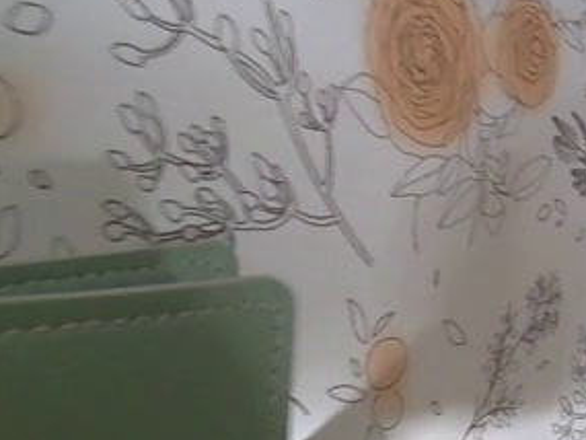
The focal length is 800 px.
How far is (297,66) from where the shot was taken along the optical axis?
14.8cm

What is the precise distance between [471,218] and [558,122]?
46 mm

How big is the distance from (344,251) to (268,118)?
0.03 metres

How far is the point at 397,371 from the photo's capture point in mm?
169

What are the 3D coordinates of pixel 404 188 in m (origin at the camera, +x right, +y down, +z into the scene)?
(0.023, -0.006, 0.169)

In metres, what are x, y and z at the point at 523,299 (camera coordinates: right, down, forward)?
(0.059, 0.020, 0.203)

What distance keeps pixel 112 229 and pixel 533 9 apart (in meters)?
0.13

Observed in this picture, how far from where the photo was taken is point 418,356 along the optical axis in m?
0.17

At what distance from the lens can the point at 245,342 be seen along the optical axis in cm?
10.6

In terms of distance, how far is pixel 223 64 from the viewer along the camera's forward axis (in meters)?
0.14

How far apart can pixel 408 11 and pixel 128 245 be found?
0.08 m

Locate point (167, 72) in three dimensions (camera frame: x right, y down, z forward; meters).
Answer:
(-0.020, -0.023, 0.129)

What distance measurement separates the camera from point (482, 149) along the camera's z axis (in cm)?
18.9

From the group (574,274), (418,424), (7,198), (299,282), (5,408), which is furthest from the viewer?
(574,274)

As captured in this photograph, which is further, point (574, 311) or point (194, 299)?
point (574, 311)

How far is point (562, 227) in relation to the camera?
0.707 ft

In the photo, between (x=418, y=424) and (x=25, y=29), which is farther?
(x=418, y=424)

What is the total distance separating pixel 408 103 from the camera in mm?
170

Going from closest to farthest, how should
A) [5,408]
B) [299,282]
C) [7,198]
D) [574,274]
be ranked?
[5,408] < [7,198] < [299,282] < [574,274]

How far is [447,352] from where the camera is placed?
181 mm

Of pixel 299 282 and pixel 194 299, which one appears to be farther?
pixel 299 282

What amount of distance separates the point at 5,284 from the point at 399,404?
0.09 meters

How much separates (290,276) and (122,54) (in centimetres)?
4.9
